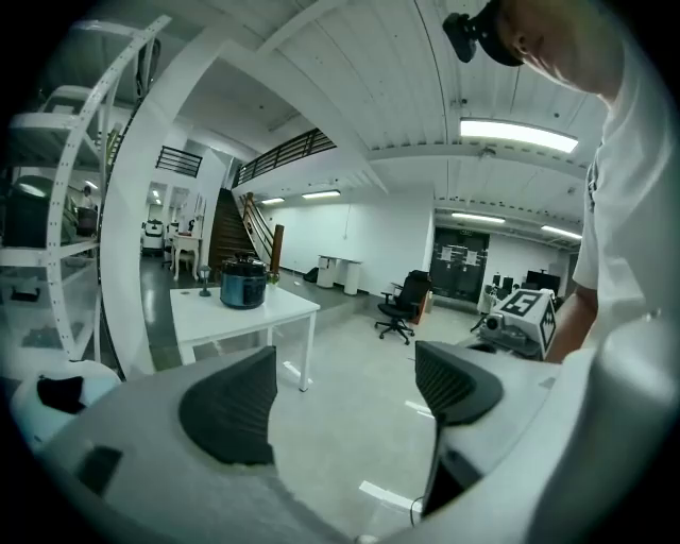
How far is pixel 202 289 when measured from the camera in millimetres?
873

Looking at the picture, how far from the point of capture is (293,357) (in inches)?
60.06

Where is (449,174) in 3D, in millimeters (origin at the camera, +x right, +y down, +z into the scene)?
(1878, -1698, 2335)

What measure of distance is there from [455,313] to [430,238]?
238.0 cm

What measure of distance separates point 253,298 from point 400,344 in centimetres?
209.3

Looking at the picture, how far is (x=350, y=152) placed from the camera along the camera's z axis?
6.848 ft

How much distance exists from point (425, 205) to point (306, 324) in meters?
3.258

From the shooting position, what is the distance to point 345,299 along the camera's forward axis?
3143 millimetres

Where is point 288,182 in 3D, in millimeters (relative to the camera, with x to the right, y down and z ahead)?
(-1523, -2332, 3859)

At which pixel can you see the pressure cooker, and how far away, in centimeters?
[244, 285], 71.7 centimeters

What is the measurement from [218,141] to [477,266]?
10.651m

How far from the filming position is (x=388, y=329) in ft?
7.771

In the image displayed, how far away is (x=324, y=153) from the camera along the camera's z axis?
2.810 metres

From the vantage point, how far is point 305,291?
10.268 feet

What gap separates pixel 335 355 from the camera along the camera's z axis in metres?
1.705

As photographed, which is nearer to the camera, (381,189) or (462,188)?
(462,188)

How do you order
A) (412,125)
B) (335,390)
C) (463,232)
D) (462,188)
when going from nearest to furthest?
(335,390)
(412,125)
(462,188)
(463,232)
